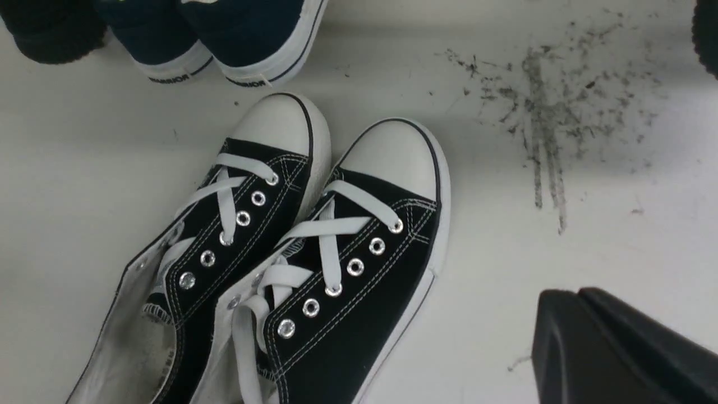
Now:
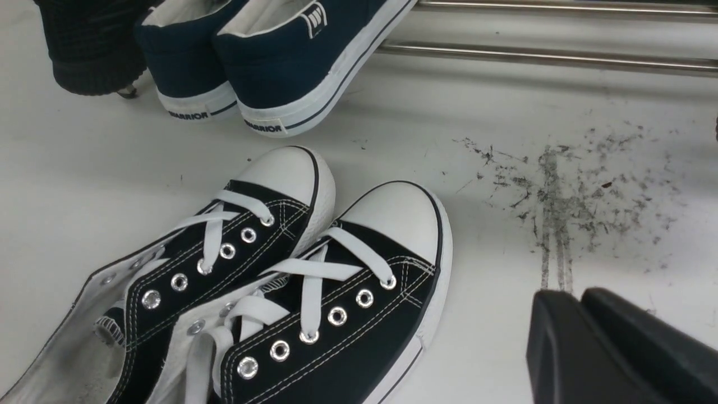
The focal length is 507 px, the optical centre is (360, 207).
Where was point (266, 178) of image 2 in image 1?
[261, 134]
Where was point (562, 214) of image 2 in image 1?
[550, 122]
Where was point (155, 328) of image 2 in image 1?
[196, 304]
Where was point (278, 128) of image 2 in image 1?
[262, 82]
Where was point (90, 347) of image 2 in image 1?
[139, 322]
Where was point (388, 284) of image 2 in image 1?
[396, 228]
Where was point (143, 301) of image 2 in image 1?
[180, 283]
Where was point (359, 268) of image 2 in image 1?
[367, 218]
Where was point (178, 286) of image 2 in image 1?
[207, 262]
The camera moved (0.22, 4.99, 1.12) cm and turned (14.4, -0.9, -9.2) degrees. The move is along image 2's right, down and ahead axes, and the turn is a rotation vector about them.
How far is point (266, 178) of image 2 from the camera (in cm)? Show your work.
In image 1: (261, 134)
Lens distortion: small
Without the rotation = (261, 134) rotated by (-14.4, 0.9, 9.2) degrees = (273, 247)
Shift in y = 247 - 178 = 69 px
Pixels from centre = 247 - 207 = 40 px
Depth = (focal length × move down - pixels from centre × move ahead) / shift = (507 × 4.99 - 40 × 1.12) / 69 = (2529.93 - 44.8) / 69 = 2485.13 / 69 = 36.0 cm
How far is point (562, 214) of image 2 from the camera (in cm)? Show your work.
In image 1: (550, 122)
Lens distortion: small
Without the rotation = (550, 122) rotated by (-14.4, 0.9, 9.2) degrees = (560, 282)
Shift in y = 282 - 214 = 68 px
Pixels from centre = 282 - 207 = 75 px
Depth = (focal length × move down - pixels from centre × move ahead) / shift = (507 × 4.99 - 75 × 1.12) / 68 = (2529.93 - 84) / 68 = 2445.93 / 68 = 36.0 cm
